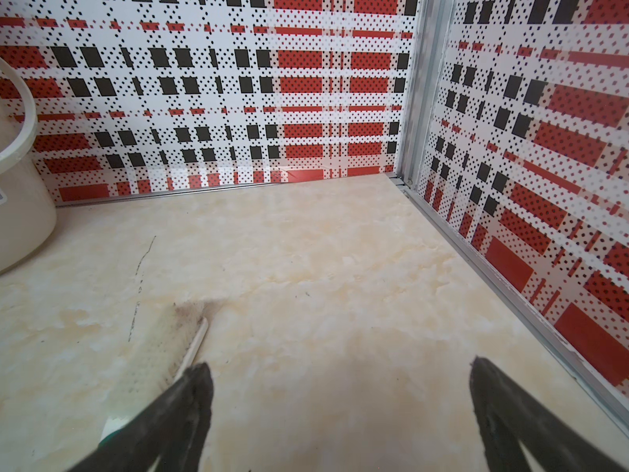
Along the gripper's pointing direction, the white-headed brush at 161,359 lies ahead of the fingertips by 85 millimeters.
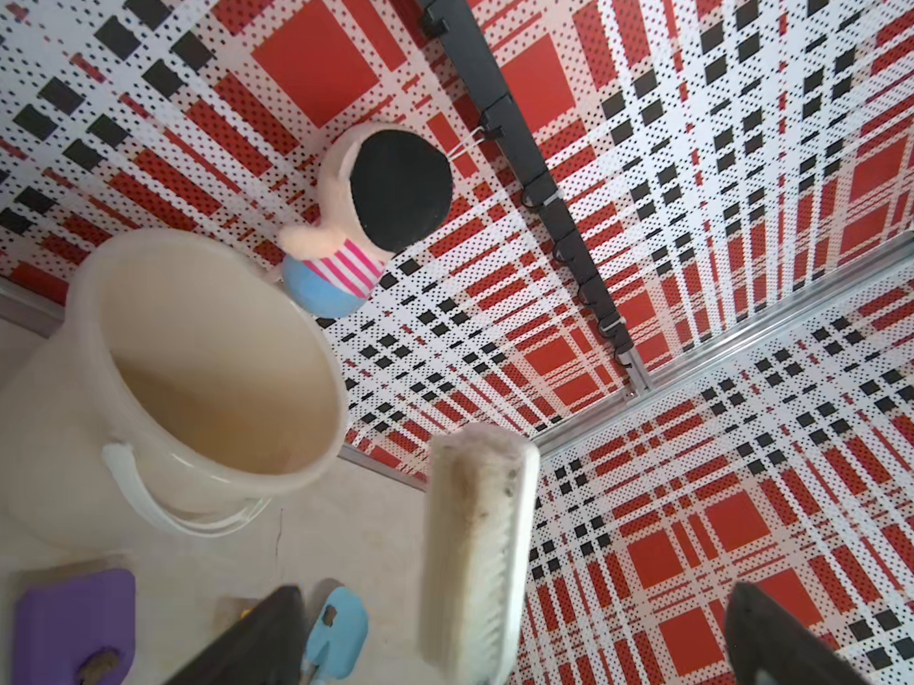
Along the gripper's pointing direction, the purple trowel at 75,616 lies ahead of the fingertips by 144 millimeters.
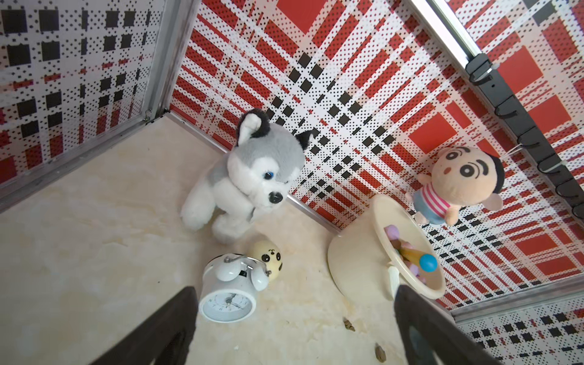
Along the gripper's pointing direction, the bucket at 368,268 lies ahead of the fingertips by 228 millimeters.
